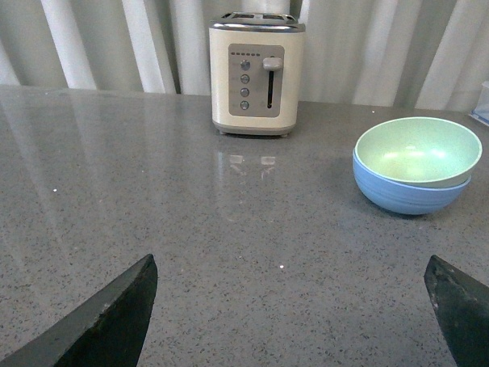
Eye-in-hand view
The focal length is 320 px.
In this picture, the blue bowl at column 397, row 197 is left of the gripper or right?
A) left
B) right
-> B
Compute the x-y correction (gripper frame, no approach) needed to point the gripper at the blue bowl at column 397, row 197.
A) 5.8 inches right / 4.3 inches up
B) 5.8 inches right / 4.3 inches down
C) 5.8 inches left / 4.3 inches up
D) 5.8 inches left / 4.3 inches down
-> B
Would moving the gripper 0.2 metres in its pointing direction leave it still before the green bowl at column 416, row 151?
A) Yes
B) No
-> A
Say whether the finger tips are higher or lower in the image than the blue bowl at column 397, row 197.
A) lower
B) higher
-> A
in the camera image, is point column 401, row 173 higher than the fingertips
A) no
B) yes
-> B
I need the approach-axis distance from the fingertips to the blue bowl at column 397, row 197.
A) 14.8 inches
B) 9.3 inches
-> B
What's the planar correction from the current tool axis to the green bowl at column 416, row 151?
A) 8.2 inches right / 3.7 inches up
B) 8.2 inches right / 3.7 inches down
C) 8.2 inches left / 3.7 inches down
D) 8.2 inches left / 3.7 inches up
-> B
